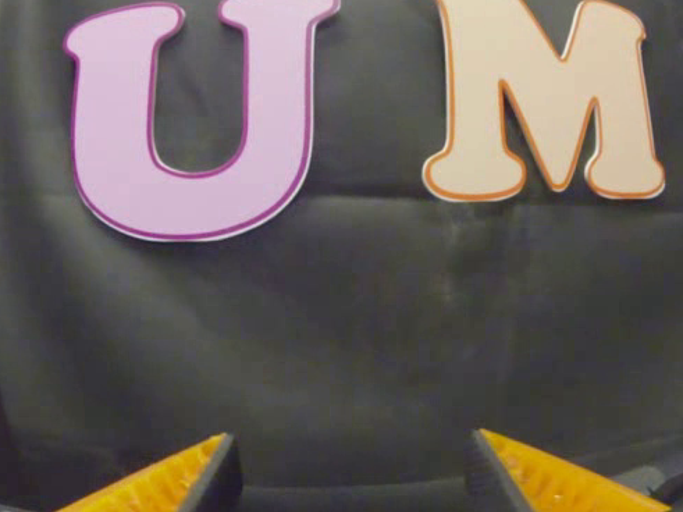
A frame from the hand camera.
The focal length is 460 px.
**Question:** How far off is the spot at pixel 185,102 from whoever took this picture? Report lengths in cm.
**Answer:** 41.2cm.

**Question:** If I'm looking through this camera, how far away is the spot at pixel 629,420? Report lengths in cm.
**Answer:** 46.2cm.

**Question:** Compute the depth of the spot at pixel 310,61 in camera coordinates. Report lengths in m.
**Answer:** 0.407m.

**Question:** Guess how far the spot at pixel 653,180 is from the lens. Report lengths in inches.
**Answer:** 17.2in.

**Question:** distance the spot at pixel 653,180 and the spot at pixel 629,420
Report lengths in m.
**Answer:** 0.347m.

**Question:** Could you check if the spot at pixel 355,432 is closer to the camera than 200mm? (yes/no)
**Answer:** No.

